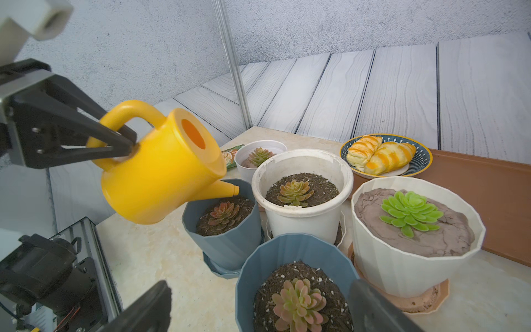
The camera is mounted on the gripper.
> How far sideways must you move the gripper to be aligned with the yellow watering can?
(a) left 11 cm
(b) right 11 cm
(a)
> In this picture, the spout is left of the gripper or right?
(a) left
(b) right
(a)
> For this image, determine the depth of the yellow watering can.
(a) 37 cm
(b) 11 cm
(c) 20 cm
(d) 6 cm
(c)
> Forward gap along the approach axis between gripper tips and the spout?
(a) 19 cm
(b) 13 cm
(a)
